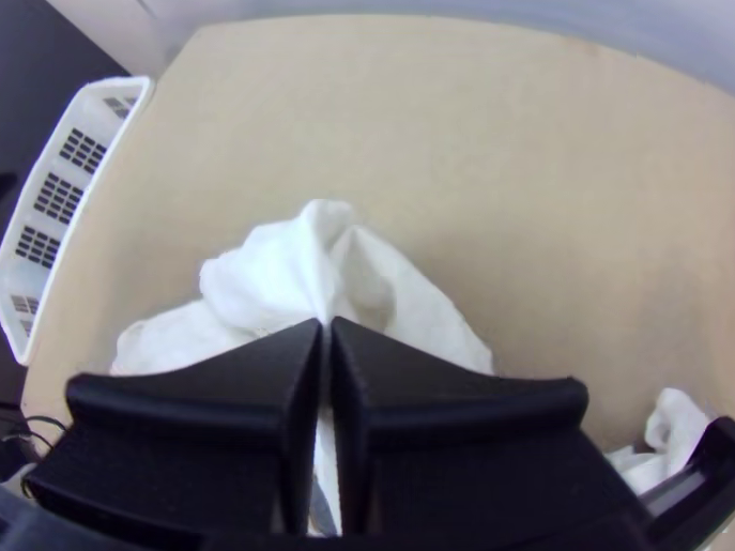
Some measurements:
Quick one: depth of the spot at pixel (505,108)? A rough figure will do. 28 cm.
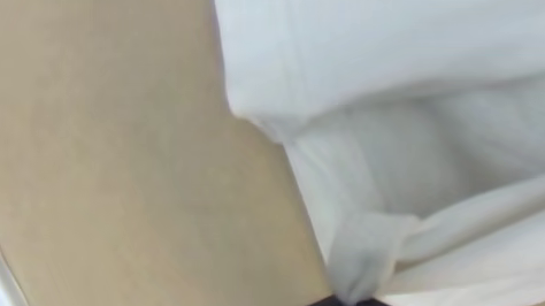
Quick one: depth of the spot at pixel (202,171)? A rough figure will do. 21 cm.
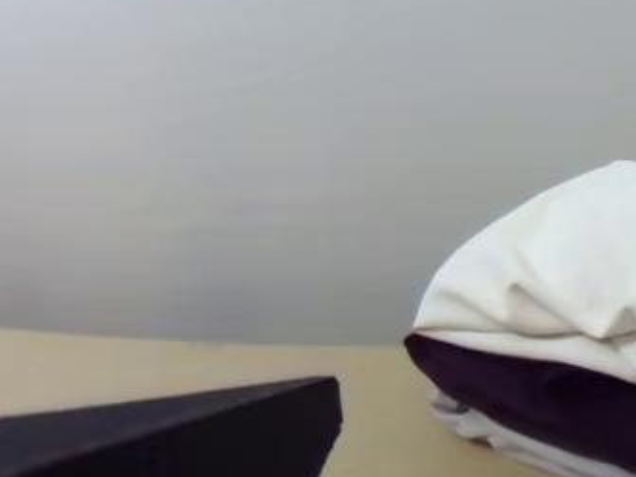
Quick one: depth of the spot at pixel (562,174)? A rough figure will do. 62 cm.
